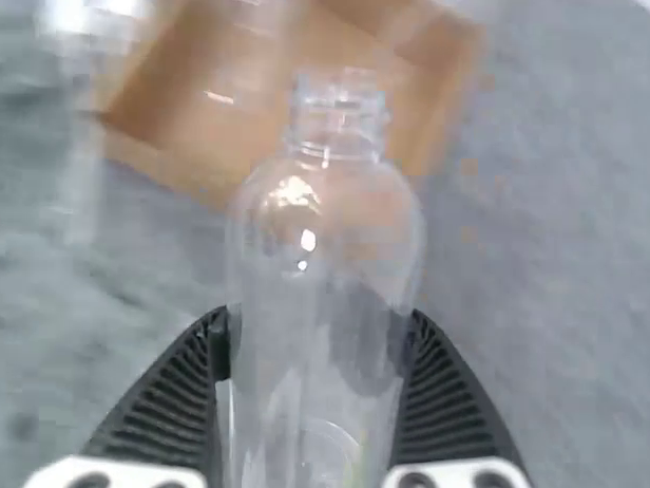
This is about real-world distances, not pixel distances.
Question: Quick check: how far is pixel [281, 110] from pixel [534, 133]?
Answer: The estimated distance from pixel [534, 133] to pixel [281, 110] is 18 cm.

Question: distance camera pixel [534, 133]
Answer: Relative to the camera, pixel [534, 133] sits at a depth of 33 cm.

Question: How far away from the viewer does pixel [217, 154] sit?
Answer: Seen from the camera, pixel [217, 154] lies at a depth of 27 cm.

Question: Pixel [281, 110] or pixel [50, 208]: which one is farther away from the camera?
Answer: Between pixel [50, 208] and pixel [281, 110], the one that lies farther from the camera is pixel [281, 110].

